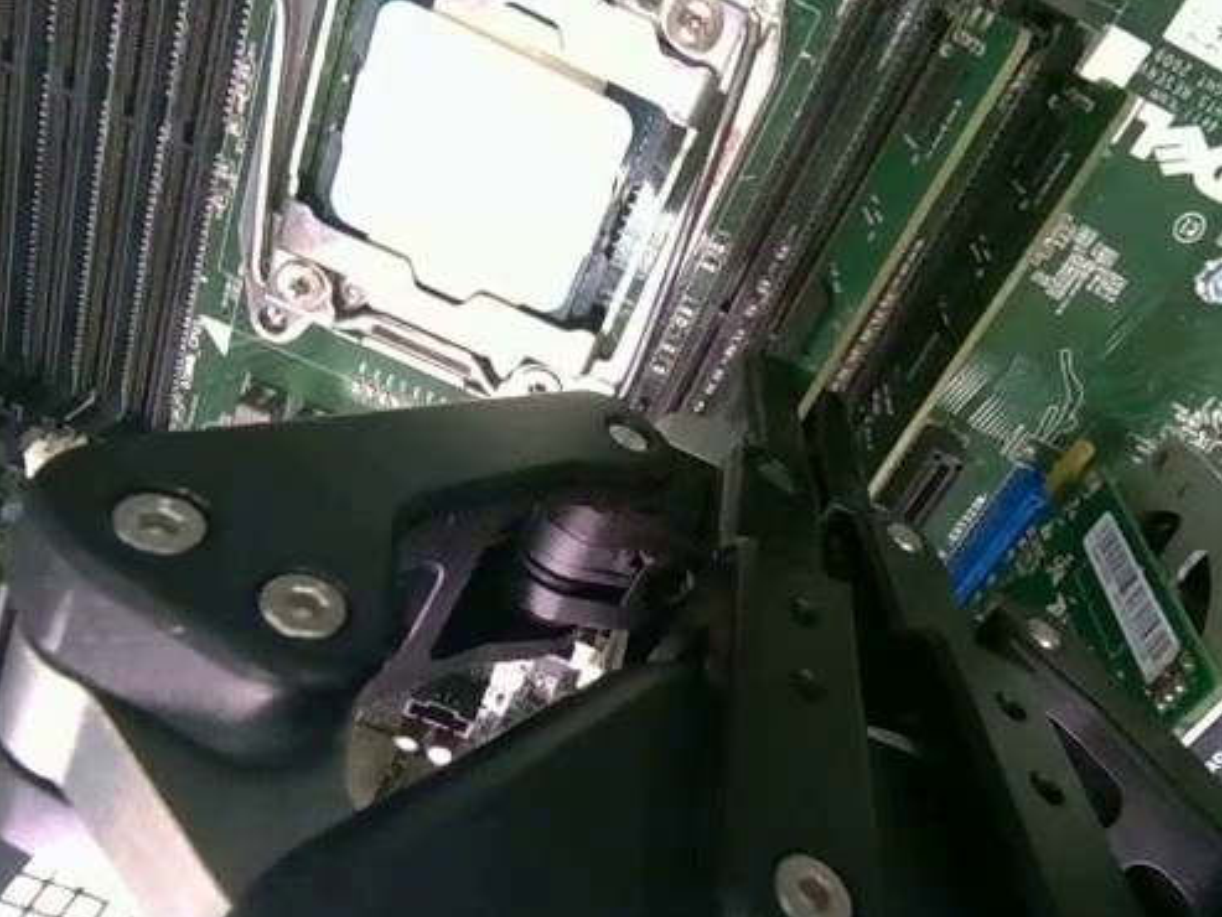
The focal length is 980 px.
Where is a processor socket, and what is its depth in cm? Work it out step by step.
Pixel: (514, 117)
Opposite edges: (273, 103), (731, 172)
Size in pixels = √((731 - 273)² + (172 - 103)²) = 463 px
Real size ≈ 7.7 cm
Depth = focal length × real size / size in pixels = 980 × 7.7 / 463 = 16.3 cm
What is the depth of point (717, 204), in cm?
16.5
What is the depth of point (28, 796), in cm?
7.6
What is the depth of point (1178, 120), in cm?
15.4
